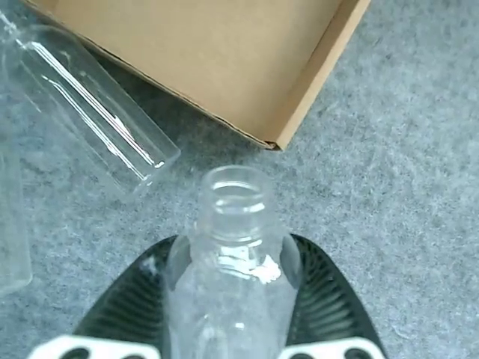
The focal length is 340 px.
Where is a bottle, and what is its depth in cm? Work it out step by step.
Location: (49, 67)
Edge pixels: (47, 123), (103, 70)
Apparent span = sqrt((103 - 47)^2 + (123 - 70)^2) = 77 px
Physical span ≈ 4.3 cm
Depth = focal length * physical span / apparent span = 340 * 4.3 / 77 = 19.0 cm
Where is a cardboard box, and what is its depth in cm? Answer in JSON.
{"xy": [251, 63], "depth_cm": 20.0}
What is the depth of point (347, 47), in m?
0.206
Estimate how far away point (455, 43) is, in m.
0.214
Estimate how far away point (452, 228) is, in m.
0.223
